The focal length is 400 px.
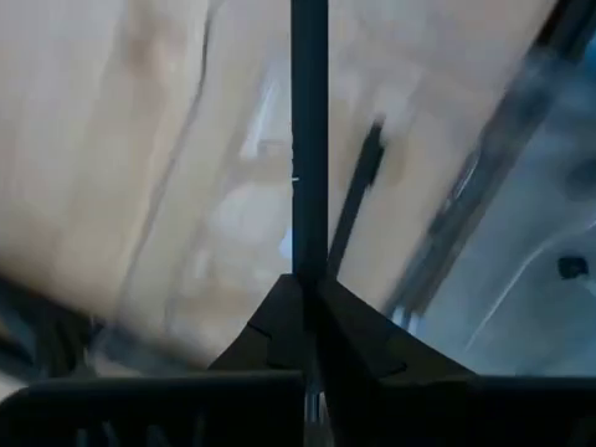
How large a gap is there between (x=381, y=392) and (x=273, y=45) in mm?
235

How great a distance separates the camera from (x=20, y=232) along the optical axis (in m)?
0.285

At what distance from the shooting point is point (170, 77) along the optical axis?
255mm

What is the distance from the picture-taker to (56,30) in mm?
250

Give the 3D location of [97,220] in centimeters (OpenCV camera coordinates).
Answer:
(-14.5, -0.2, 28.1)

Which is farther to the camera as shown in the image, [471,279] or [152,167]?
[471,279]

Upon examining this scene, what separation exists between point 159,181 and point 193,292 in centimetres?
8.4

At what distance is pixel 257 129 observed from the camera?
0.854 ft

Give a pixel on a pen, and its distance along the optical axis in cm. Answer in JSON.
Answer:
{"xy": [363, 169], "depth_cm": 26.3}

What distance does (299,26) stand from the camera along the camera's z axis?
102 millimetres

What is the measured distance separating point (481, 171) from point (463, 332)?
5.11 inches

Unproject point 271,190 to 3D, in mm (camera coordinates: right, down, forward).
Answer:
(-18, -22, 269)

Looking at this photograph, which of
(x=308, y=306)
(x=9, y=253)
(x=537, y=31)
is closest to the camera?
(x=308, y=306)

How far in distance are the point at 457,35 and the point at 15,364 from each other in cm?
38.2

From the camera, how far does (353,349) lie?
6.7cm

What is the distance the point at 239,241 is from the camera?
279mm

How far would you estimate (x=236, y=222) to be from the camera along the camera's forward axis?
276mm
